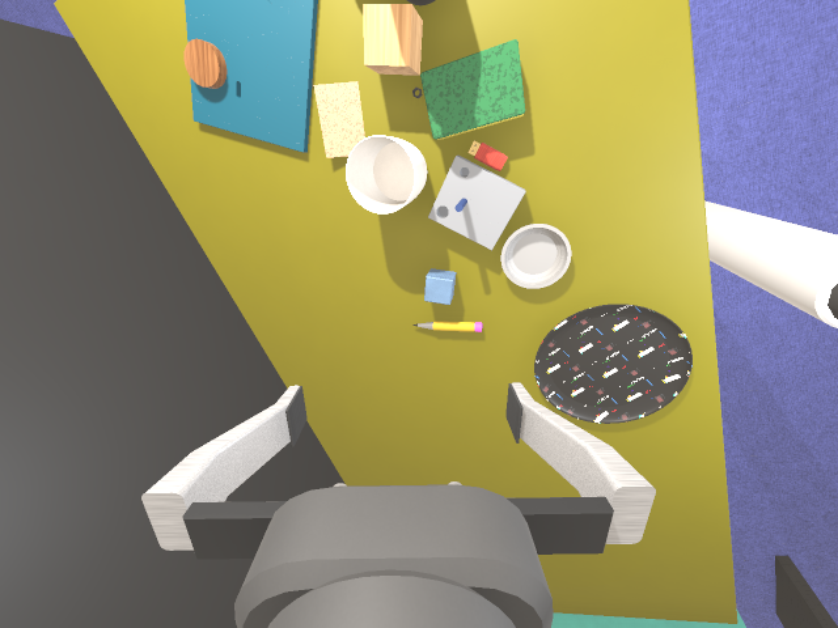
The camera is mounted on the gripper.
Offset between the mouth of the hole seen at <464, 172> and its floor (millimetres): 18 millimeters
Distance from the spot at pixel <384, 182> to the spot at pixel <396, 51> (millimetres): 138 millimeters
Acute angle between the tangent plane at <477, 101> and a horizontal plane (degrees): 0 deg
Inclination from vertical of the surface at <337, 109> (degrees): 75 deg
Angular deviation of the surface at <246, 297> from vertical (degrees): 90 deg
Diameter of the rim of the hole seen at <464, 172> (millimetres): 11 millimeters
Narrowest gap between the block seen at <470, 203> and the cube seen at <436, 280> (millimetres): 55 millimeters
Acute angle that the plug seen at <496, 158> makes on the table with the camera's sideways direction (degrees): 25 deg
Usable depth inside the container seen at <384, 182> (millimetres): 75 millimeters
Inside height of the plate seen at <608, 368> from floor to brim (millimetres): 11 millimeters
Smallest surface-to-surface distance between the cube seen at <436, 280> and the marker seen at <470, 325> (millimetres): 40 millimeters
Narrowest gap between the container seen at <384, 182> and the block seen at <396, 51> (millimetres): 64 millimeters
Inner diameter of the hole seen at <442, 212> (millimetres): 15 millimeters
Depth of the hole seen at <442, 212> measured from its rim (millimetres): 16 millimeters
